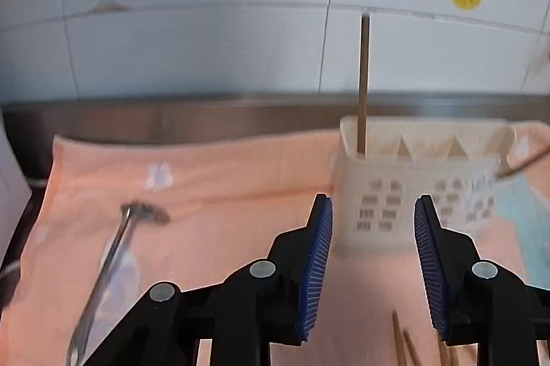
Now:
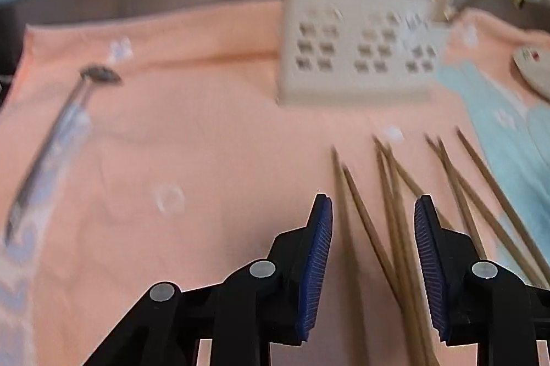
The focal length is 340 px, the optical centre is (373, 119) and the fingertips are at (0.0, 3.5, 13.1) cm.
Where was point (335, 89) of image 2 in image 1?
[394, 244]
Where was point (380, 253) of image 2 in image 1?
out of view
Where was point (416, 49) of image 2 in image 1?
[478, 203]
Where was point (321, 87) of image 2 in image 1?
[380, 243]
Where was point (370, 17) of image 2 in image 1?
[436, 185]
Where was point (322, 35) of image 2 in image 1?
[384, 204]
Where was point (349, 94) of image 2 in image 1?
[407, 246]
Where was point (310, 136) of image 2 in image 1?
[369, 291]
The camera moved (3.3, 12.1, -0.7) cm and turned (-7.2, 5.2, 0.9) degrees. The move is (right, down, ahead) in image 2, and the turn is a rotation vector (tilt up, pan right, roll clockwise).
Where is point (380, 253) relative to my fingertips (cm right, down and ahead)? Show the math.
Match in image 1: out of view, so can't triangulate
Depth by eye ~ 24.3 cm
Right of the camera ~ 0.5 cm
Down from the camera ~ 10.2 cm
From the fingertips = (right, down, depth) - fingertips = (0.5, 10.2, 24.3) - (0.0, 3.5, 13.1) = (0.5, 6.7, 11.2) cm
If I closed now, would that point be between the fingertips? no
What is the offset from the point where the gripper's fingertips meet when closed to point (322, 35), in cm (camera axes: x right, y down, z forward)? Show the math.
Match in image 1: (384, 204)
Lens distortion: small
Corrected for the turn = (384, 204) rotated by (7.2, -5.2, -0.9) degrees = (354, 160)
Shift in y = 160 - 35 = 125 px
Pixels from centre = 160 - 119 = 41 px
Depth = (focal length * move down - pixels from centre * move ahead) / shift = (340 * 12.1 - 41 * (-0.7)) / 125 = (4114 - (-28.7)) / 125 = 4142.7 / 125 = 33.1 cm
Right of the camera ~ -5.1 cm
Down from the camera ~ -8.5 cm
From the fingertips = (right, down, depth) - fingertips = (-5.1, -8.5, 33.1) - (0.0, 3.5, 13.1) = (-5.1, -12.0, 20.0) cm
If I closed now, would that point be between the fingertips? no
